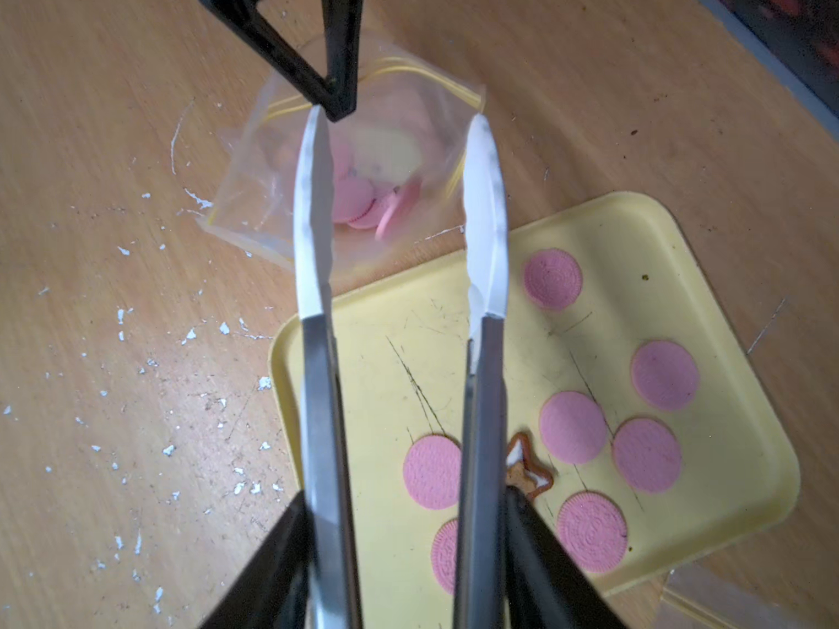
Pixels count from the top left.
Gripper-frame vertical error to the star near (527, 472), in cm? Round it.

down 11cm

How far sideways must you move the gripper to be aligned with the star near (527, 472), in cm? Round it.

right 8cm

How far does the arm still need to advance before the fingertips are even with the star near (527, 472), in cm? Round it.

10cm

